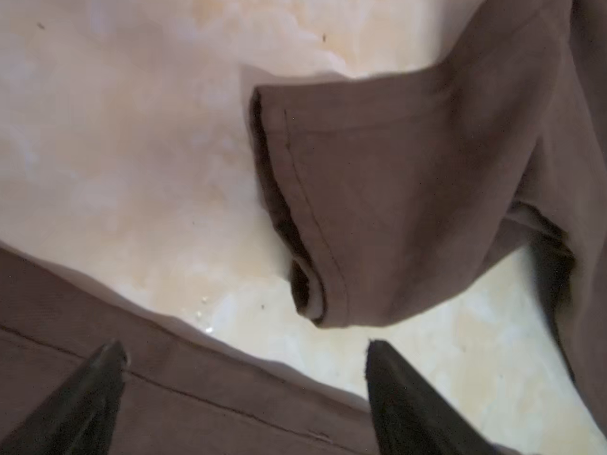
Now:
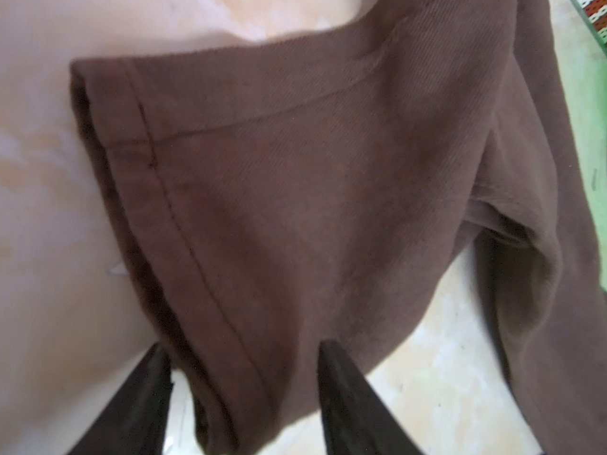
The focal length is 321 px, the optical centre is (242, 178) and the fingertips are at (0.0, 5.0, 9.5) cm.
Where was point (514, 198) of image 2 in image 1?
[554, 206]
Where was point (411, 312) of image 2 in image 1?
[461, 275]
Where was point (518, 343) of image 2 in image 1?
[570, 336]
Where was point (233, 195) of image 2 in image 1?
[333, 174]
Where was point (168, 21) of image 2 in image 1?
[308, 71]
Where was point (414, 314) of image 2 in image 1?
[463, 277]
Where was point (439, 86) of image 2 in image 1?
[492, 115]
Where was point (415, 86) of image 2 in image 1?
[473, 114]
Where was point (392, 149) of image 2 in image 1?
[453, 159]
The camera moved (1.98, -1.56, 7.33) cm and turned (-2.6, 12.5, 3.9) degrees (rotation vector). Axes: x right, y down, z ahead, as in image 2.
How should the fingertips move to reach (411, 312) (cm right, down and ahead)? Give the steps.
Same point in image 1: (461, 275)
Lens distortion: small
Corrected for the turn = (461, 275) rotated by (2.6, -12.5, -3.9) degrees = (373, 238)
Disparity in y = 238 - 312 = -74 px
Pixels from centre = 238 - 178 = 60 px
Depth = (focal length * move down - pixels from centre * move ahead) / disparity = (321 * (-1.56) - 60 * 7.33) / (-74) = (-500.76 - 439.8) / (-74) = -940.56 / (-74) = 12.7 cm
Right of the camera ~ 6.7 cm
Down from the camera ~ 5.0 cm
From the fingertips = (right, down, depth) - fingertips = (6.7, 5.0, 12.7) - (0.0, 5.0, 9.5) = (6.7, 0.0, 3.2) cm
Between the fingers? no
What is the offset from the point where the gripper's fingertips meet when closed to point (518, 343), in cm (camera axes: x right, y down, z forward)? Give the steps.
Same point in image 1: (570, 336)
Lens distortion: small
Corrected for the turn = (570, 336) rotated by (2.6, -12.5, -3.9) degrees = (455, 278)
Disparity in y = 278 - 343 = -65 px
Pixels from centre = 278 - 178 = 100 px
Depth = (focal length * move down - pixels from centre * move ahead) / disparity = (321 * (-1.56) - 100 * 7.33) / (-65) = (-500.76 - 733) / (-65) = -1233.76 / (-65) = 19.0 cm
Right of the camera ~ 16.4 cm
Down from the camera ~ 9.1 cm
From the fingertips = (right, down, depth) - fingertips = (16.4, 9.1, 19.0) - (0.0, 5.0, 9.5) = (16.4, 4.1, 9.5) cm
Between the fingers? no
